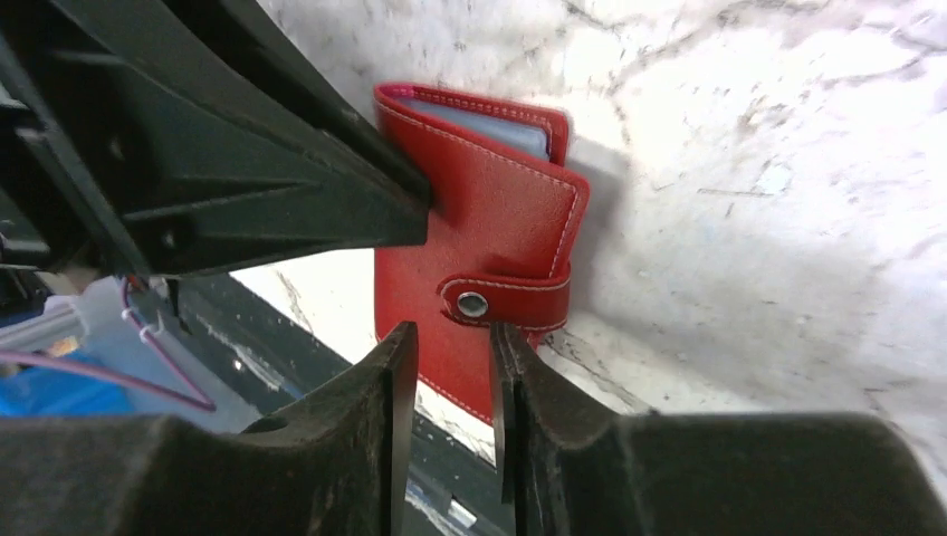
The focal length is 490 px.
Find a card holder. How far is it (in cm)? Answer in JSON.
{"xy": [485, 276], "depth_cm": 15.1}
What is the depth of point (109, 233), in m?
0.124
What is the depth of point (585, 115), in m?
0.136
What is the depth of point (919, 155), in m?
0.098
